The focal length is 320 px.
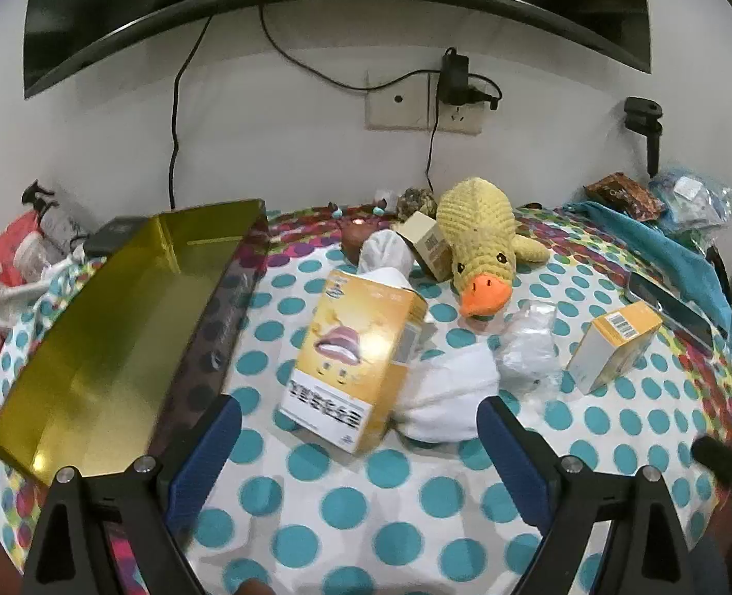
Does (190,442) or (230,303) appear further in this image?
(230,303)

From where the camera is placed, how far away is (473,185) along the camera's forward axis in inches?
12.68

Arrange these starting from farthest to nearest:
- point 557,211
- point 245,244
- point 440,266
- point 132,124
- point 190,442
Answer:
point 557,211
point 132,124
point 440,266
point 245,244
point 190,442

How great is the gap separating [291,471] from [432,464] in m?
0.079

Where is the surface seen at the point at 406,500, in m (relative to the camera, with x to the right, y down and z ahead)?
(0.022, 0.106, 0.141)

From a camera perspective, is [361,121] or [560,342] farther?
[361,121]

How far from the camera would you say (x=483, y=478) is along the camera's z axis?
0.148 m

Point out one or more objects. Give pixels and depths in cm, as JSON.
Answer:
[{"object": "white sock ball", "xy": [446, 399], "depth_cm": 15.4}, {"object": "gold-lined open box", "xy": [110, 332], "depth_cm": 22.8}]

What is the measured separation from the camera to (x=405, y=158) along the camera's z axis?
1.406 ft

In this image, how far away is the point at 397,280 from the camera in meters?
0.227

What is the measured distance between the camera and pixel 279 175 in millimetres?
425

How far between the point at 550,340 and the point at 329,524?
178 mm

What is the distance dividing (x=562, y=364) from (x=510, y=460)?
172 millimetres

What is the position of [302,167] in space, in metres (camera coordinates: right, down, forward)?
(-0.090, -0.186, 0.422)

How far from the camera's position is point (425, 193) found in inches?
13.86

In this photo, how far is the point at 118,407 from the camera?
17.1cm

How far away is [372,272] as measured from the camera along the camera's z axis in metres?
0.232

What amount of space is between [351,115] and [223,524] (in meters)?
0.454
